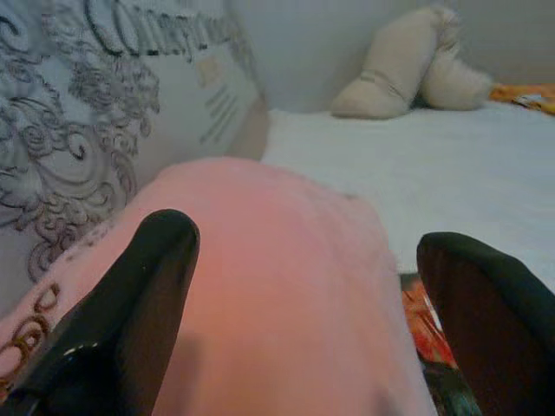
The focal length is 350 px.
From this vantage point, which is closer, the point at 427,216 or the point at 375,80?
the point at 427,216

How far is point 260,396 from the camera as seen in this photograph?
0.405 feet

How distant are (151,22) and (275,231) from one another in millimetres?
391

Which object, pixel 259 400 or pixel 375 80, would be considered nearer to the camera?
pixel 259 400

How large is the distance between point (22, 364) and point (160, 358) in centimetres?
7.8

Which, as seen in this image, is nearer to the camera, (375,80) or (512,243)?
(512,243)

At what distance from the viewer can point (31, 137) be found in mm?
219

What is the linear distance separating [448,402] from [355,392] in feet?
0.546

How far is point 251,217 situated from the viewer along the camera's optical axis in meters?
0.210

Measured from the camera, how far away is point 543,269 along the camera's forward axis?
401 mm

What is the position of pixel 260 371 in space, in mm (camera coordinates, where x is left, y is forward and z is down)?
(7, 130, 60)

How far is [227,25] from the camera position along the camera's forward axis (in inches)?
36.36

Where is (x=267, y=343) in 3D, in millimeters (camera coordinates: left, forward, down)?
(5, 139, 53)

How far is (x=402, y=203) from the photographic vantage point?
56.8cm

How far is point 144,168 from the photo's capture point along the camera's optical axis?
35.3cm

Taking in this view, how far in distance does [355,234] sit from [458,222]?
32.1 centimetres

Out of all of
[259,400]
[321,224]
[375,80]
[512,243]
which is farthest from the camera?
[375,80]

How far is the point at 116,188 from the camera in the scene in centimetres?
29.9

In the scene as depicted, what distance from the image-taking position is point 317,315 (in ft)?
0.520

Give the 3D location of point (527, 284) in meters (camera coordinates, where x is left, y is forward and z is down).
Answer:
(-0.049, 0.070, 0.015)

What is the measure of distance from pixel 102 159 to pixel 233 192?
0.127 meters

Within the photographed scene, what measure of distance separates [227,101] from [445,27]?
0.740 metres

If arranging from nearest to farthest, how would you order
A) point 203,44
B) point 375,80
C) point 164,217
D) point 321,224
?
1. point 164,217
2. point 321,224
3. point 203,44
4. point 375,80
